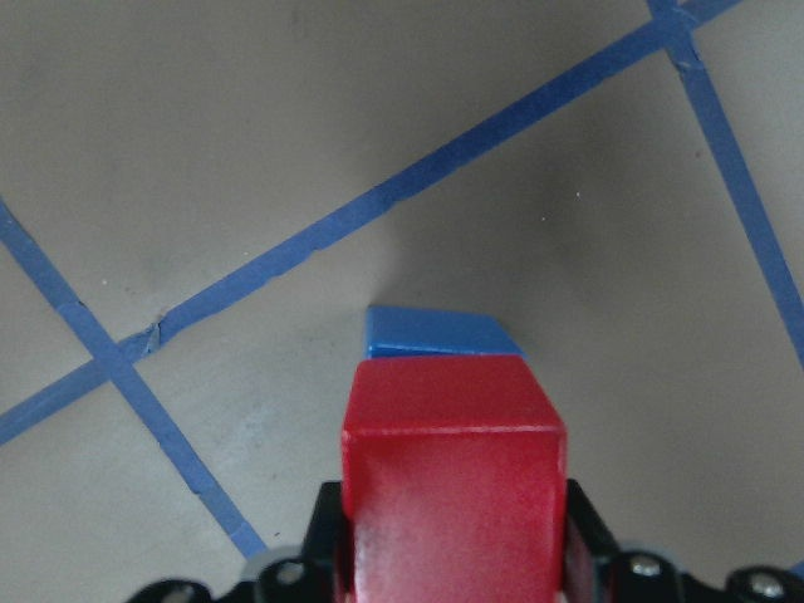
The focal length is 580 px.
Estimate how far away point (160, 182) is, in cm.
20.6
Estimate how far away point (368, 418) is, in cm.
13.5
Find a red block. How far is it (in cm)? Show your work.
Position in the image: (456, 439)
Opposite edges: (344, 479), (564, 479)
Size in the image = 564 - 344 = 220 px
True size ~ 5.1 cm
Depth = focal length * true size / size in the image = 580 * 5.1 / 220 = 13.4 cm
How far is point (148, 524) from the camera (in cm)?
23.6
